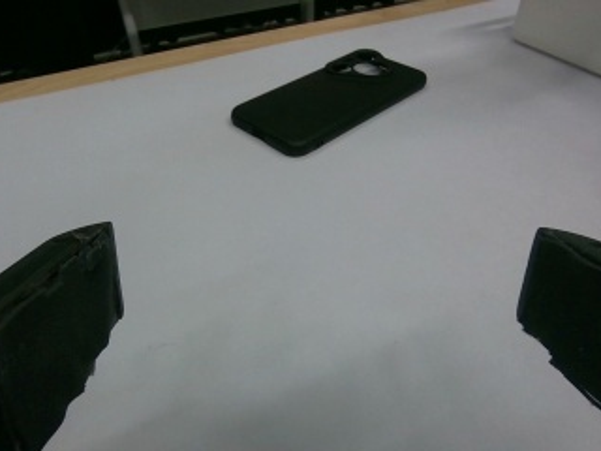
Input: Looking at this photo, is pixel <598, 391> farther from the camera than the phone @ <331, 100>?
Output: No
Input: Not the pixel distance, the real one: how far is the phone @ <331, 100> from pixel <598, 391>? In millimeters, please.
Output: Approximately 276 mm
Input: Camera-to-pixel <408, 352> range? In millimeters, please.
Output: Approximately 177 mm
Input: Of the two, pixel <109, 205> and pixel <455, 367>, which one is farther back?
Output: Pixel <109, 205>
